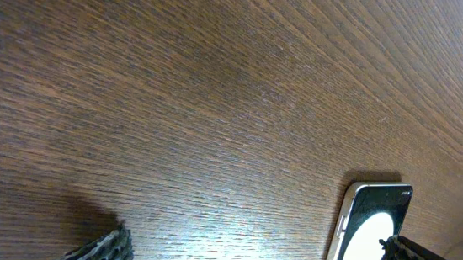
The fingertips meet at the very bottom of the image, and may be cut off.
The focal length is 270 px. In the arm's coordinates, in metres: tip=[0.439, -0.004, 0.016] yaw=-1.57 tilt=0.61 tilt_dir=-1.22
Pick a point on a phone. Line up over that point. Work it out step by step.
Phone: at (376, 201)
Where the gripper would land: (221, 213)
Offset right in the image ≈ 0.107 m
Offset up in the image ≈ -0.017 m, after correcting for the viewing angle (in raw pixels, the point is above the landing spot)
Image right, in the arm's axes = (cos(yaw), sin(yaw)) = (cos(-1.57), sin(-1.57)) = (0.001, -1.000)
Image up, in the arm's axes = (-sin(yaw), cos(yaw)) = (1.000, 0.001)
Move = offset right * image right + offset up * image up = 0.107 * (0.001, -1.000) + (-0.017) * (1.000, 0.001) = (-0.017, -0.107) m
Goal = tip + move = (0.439, -0.004) + (-0.017, -0.107) = (0.422, -0.111) m
Length of the move = sqrt((-0.017)^2 + (-0.107)^2) = 0.108 m
Already lined up (within 0.02 m)? 0.108 >= 0.02, so no
